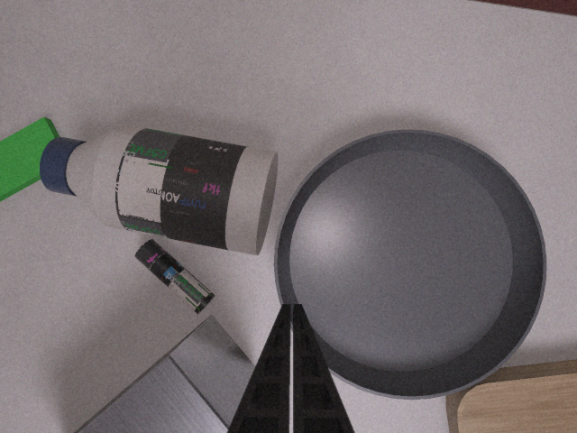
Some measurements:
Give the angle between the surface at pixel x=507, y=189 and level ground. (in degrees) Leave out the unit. 74
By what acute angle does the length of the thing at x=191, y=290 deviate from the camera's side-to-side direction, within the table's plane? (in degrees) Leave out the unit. 41
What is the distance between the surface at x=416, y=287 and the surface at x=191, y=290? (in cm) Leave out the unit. 12.8
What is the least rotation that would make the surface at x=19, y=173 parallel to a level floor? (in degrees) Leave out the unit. 0
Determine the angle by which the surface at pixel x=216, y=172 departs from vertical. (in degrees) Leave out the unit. 71
